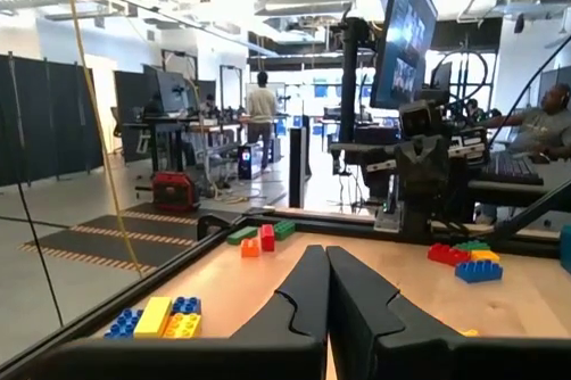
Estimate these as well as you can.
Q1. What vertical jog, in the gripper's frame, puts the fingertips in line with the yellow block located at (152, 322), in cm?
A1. down by 19.5

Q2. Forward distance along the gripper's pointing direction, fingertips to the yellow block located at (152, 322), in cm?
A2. 22.7

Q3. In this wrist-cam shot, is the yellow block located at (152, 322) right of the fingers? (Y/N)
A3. N

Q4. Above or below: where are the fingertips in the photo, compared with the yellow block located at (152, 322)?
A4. above

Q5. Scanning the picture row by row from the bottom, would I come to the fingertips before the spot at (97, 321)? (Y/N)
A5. N

